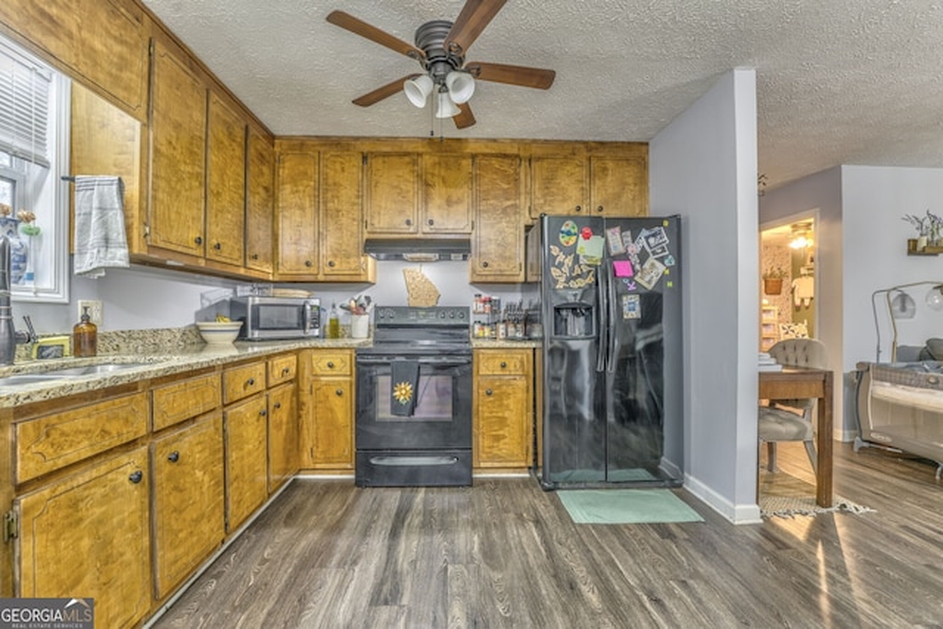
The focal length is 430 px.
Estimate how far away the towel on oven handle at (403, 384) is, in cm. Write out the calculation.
Opposite edges: (404, 359), (404, 417)
Real size ≈ 37.3 cm
Size in the image = 417 - 359 = 58 px
Distance = focal length * real size / size in the image = 430 * 37.3 / 58 = 276.5 cm
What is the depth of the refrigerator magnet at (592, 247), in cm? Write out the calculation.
Opposite edges: (576, 249), (603, 249)
Real size ≈ 17.5 cm
Size in the image = 603 - 576 = 27 px
Distance = focal length * real size / size in the image = 430 * 17.5 / 27 = 278.7 cm
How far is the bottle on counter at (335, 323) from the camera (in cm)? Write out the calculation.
Opposite edges: (334, 302), (334, 339)
Real size ≈ 29.6 cm
Size in the image = 339 - 302 = 37 px
Distance = focal length * real size / size in the image = 430 * 29.6 / 37 = 344.0 cm
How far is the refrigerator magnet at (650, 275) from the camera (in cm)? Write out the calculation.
Opposite edges: (659, 261), (641, 286)
Real size ≈ 19.3 cm
Size in the image = sqrt((659 - 641)^2 + (286 - 261)^2) = 31 px
Distance = focal length * real size / size in the image = 430 * 19.3 / 31 = 267.7 cm
